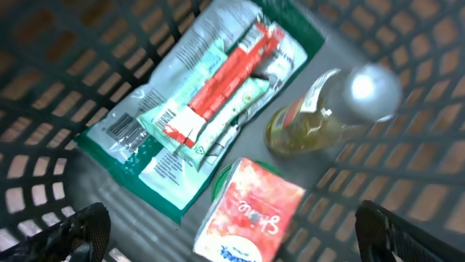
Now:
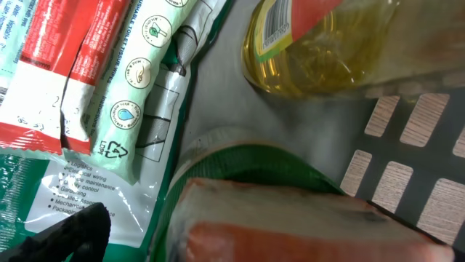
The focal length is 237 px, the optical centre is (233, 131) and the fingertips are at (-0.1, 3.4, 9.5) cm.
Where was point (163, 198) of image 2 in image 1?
[206, 184]
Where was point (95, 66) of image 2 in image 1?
[210, 115]
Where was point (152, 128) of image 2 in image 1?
[214, 148]
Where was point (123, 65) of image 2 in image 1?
[217, 118]
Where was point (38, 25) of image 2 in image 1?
[198, 97]
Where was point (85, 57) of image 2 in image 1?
[208, 111]
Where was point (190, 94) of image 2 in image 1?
[234, 140]
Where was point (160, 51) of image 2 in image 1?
[232, 117]
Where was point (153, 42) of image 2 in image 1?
[232, 113]
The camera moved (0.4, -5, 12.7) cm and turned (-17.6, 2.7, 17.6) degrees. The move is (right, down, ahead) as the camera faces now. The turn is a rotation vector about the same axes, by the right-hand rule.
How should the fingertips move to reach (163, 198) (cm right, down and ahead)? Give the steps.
In image 1: (206, 184)
Lens distortion: small
Without the rotation = (206, 184) rotated by (17.6, -2.7, -17.6) degrees = (202, 119)
Parallax in y = 119 - 198 = -79 px
Pixels from centre = 119 - 131 = -12 px
Depth = (focal length * move down - pixels from centre * move ahead) / parallax = (237 * (-5) - (-12) * 12.7) / (-79) = (-1185 - (-152.4)) / (-79) = -1032.6 / (-79) = 13.1 cm
Right of the camera = (x - centre x) * depth / focal length = (163 - 233) * 13.1 / 237 = -3.9 cm
Down from the camera = (y - centre y) * depth / focal length = (198 - 131) * 13.1 / 237 = 3.7 cm
From the fingertips = (right, down, depth) - fingertips = (-3.9, 3.7, 13.1) - (-0.1, 3.4, 9.5) = (-3.8, 0.3, 3.6) cm
Would the fingertips close on that exact spot? no
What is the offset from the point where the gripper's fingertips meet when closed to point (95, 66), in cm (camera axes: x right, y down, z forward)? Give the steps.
In image 1: (210, 115)
Lens distortion: small
Without the rotation = (210, 115) rotated by (17.6, -2.7, -17.6) degrees = (181, 49)
Parallax in x = 181 - 95 = 86 px
Pixels from centre = 181 - 233 = -52 px
Depth = (focal length * move right - pixels from centre * move ahead) / parallax = (237 * 0.4 - (-52) * 12.7) / 86 = (94.8 - (-660.4)) / 86 = 755.2 / 86 = 8.8 cm
Right of the camera = (x - centre x) * depth / focal length = (95 - 233) * 8.8 / 237 = -5.1 cm
Down from the camera = (y - centre y) * depth / focal length = (66 - 131) * 8.8 / 237 = -2.4 cm
From the fingertips = (right, down, depth) - fingertips = (-5.1, -2.4, 8.8) - (-0.1, 3.4, 9.5) = (-5.0, -5.8, -0.7) cm
Would the fingertips close on that exact spot? no
